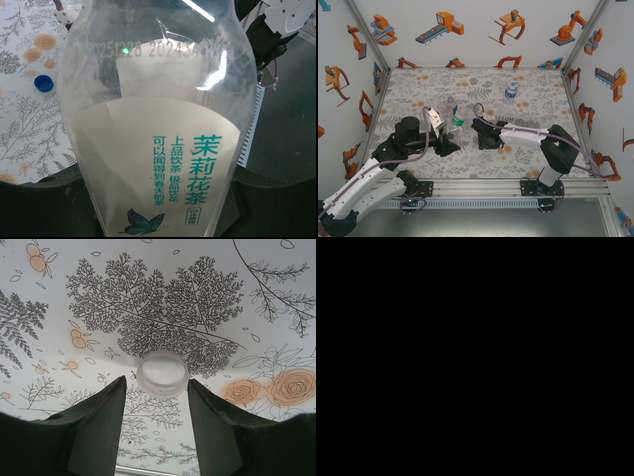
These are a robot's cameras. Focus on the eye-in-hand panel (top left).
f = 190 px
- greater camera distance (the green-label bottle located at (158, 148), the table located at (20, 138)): The table.
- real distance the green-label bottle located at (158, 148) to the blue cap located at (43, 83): 39cm.
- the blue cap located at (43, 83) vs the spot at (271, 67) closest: The blue cap located at (43, 83).
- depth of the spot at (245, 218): 6cm.
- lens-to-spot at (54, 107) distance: 36cm.
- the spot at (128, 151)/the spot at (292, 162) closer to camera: The spot at (128, 151).
